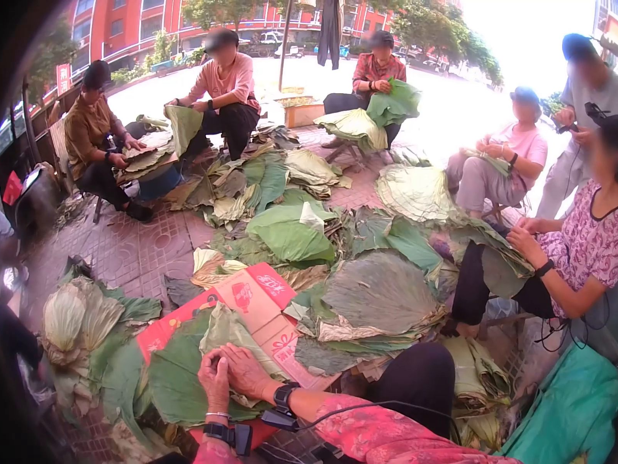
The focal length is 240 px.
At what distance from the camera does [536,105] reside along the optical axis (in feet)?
2.195

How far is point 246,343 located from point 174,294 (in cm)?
42.7

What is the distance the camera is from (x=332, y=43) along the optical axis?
1.408 meters

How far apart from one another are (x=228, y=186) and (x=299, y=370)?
0.971 metres

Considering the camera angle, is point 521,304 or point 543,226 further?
point 543,226

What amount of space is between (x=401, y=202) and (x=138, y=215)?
4.868ft

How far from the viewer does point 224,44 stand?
1.075m

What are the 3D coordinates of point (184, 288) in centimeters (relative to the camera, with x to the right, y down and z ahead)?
(-51.7, 22.3, 85.6)

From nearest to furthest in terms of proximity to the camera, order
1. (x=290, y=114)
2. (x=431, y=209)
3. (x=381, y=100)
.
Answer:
(x=431, y=209)
(x=381, y=100)
(x=290, y=114)

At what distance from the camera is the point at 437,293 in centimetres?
84.2

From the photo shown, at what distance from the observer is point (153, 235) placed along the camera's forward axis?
103.8 centimetres

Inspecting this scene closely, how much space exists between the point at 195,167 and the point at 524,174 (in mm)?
2006

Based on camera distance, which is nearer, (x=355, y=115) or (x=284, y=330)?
(x=284, y=330)

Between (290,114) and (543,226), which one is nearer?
(543,226)

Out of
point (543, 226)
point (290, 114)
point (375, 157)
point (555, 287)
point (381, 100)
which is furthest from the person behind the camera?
point (290, 114)

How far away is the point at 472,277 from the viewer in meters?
0.608

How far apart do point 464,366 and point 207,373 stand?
647mm

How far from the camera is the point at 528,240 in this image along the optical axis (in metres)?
0.455

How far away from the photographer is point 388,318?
550 millimetres

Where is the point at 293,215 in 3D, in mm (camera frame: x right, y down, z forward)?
(-67, -71, 1009)

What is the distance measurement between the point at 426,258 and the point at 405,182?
0.527m

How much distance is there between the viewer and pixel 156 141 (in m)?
1.133

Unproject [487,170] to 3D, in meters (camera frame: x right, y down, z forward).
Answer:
(0.917, -0.339, 0.954)
